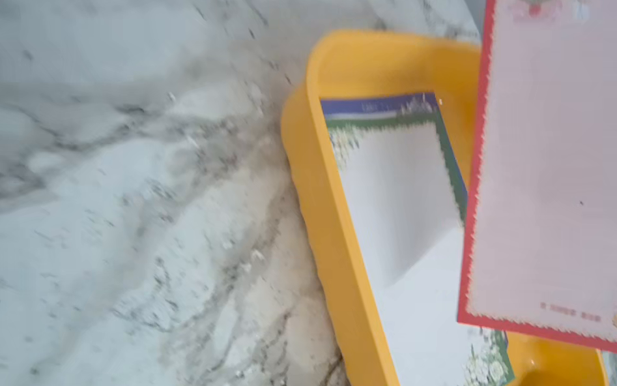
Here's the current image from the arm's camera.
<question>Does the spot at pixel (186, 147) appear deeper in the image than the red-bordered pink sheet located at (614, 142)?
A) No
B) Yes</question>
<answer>B</answer>
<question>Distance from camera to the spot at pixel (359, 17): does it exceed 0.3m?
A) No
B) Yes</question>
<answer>B</answer>
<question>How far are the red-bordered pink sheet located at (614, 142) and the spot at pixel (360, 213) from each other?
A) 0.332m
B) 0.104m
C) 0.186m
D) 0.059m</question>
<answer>C</answer>
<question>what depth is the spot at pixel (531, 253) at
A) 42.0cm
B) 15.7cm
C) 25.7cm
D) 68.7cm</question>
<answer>C</answer>
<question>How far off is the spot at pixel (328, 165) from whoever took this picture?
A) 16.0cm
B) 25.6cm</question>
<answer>B</answer>
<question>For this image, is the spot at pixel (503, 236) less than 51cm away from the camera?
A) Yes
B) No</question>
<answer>A</answer>
